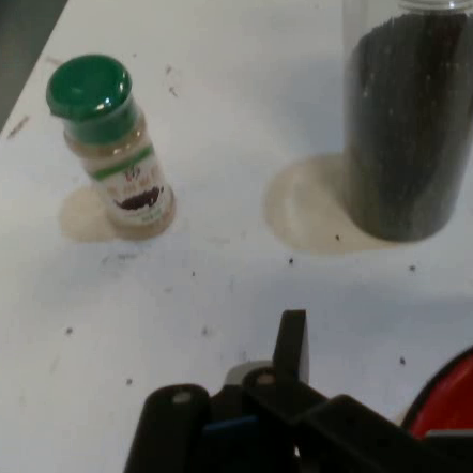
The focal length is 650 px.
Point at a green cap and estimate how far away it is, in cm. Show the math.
Pixel: (88, 88)
Edges: (80, 57), (102, 143)
Apparent size = √((102 - 80)² + (143 - 57)²) = 89 px
Physical size ≈ 4.0 cm
Depth = focal length · physical size / apparent size = 650 · 4.0 / 89 = 29.2 cm
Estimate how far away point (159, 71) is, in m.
0.431
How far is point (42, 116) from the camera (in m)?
0.413
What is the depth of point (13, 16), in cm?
72.0
